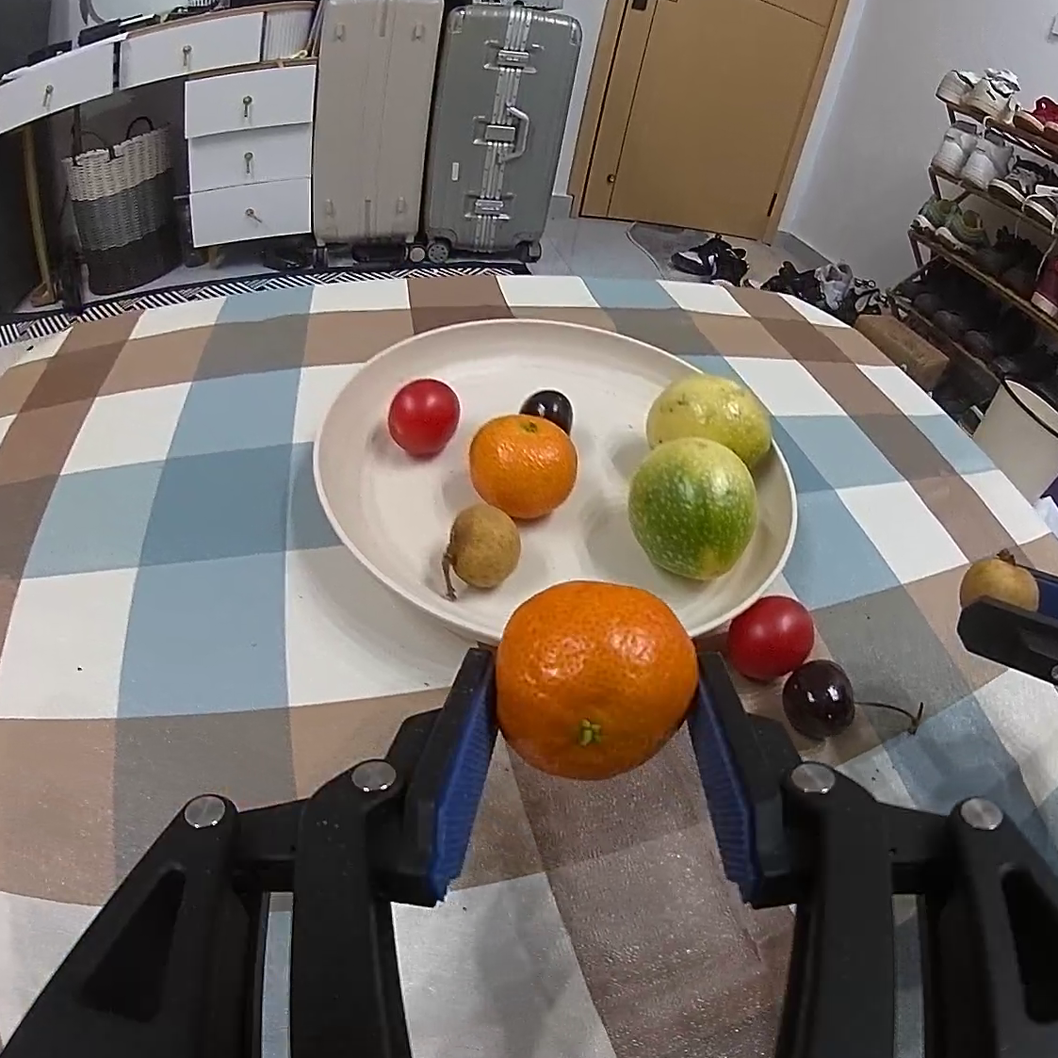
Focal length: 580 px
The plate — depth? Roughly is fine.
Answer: 21 centimeters
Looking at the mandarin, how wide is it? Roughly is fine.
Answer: 4 centimeters
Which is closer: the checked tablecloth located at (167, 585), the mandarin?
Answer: the mandarin
